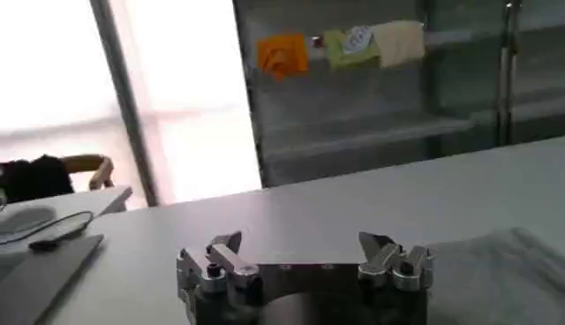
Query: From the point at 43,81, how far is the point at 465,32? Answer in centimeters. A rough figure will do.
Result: around 206 centimeters
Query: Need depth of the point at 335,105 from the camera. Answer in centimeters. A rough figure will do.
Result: around 150 centimeters
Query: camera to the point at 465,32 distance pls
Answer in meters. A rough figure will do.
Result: around 1.15 meters
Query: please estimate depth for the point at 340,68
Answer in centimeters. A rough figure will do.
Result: around 109 centimeters
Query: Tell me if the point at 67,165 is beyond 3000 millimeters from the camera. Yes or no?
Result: no
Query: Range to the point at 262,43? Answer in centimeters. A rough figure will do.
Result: around 104 centimeters
